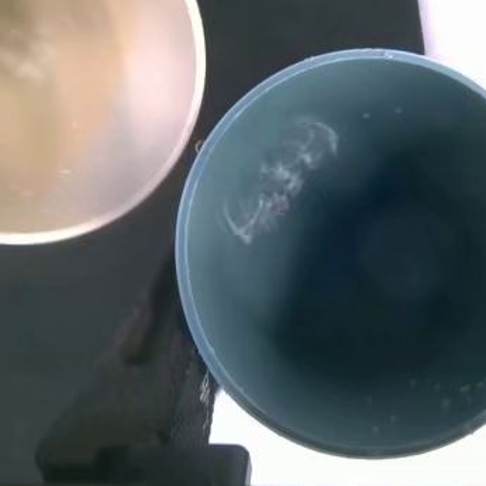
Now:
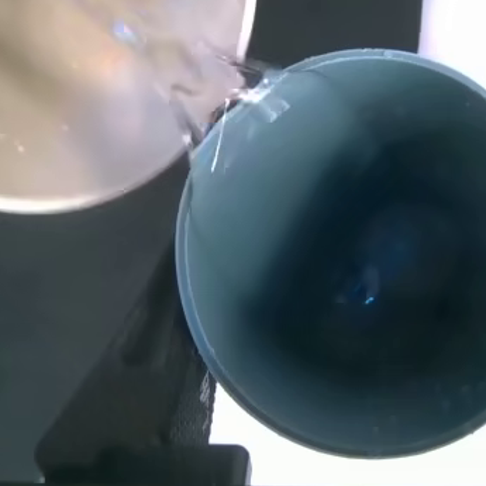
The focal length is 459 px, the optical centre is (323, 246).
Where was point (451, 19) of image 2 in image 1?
[452, 16]
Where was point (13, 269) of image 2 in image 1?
[67, 314]
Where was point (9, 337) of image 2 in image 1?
[73, 377]
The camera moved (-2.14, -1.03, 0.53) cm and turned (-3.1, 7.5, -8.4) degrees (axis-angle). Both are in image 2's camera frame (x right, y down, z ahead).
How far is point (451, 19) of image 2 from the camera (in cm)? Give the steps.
Same point in image 1: (452, 16)
Lens distortion: small
Corrected for the turn = (452, 16) rotated by (3.1, -7.5, 8.4) degrees = (425, 9)
Shift in x = 425 - 451 = -26 px
Pixels from centre = 425 - 323 = 102 px
Depth = (focal length * move right - pixels from centre * move ahead) / shift = (459 * (-2.14) - 102 * 0.53) / (-26) = (-982.26 - 54.06) / (-26) = -1036.32 / (-26) = 39.9 cm
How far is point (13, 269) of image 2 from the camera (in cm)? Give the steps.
Same point in image 1: (67, 314)
Lens distortion: small
Corrected for the turn = (67, 314) rotated by (3.1, -7.5, 8.4) degrees = (-23, 248)
Shift in x = -23 - 13 = -36 px
Pixels from centre = -23 - 323 = -346 px
Depth = (focal length * move right - pixels from centre * move ahead) / shift = (459 * (-2.14) - (-346) * 0.53) / (-36) = (-982.26 - (-183.38)) / (-36) = -798.88 / (-36) = 22.2 cm
